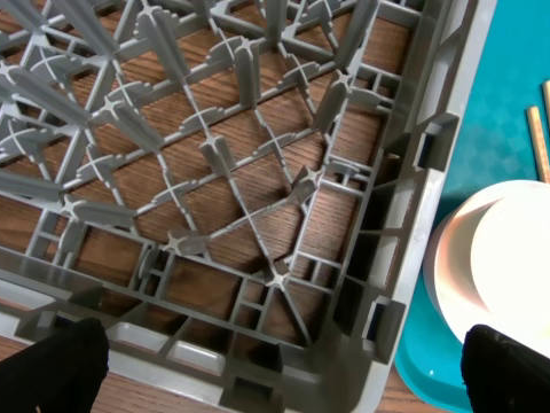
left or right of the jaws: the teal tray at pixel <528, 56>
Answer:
right
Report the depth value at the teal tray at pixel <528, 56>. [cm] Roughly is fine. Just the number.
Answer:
29
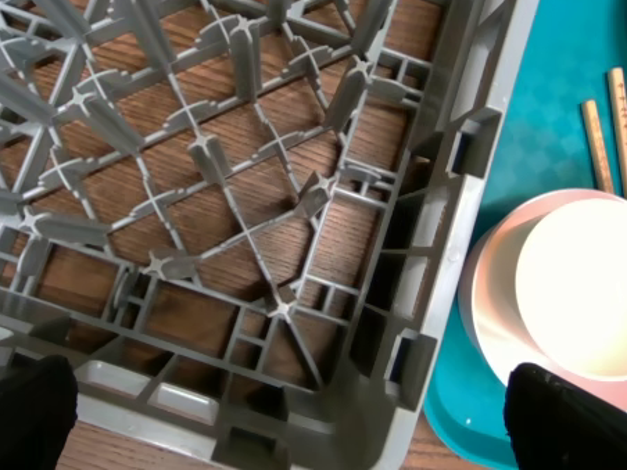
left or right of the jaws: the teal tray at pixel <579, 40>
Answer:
right
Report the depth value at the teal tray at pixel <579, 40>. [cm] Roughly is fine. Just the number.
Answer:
29
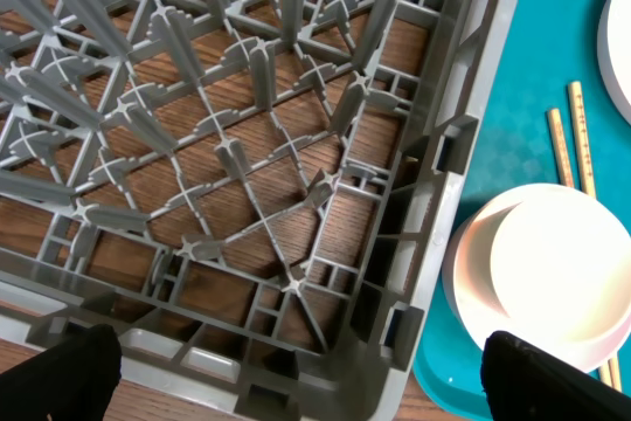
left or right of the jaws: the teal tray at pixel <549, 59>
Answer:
right
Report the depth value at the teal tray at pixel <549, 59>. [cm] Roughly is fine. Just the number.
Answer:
29
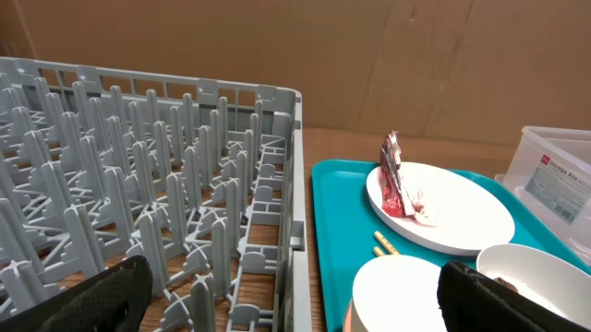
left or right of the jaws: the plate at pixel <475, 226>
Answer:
right
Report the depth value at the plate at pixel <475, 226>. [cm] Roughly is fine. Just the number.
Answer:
38
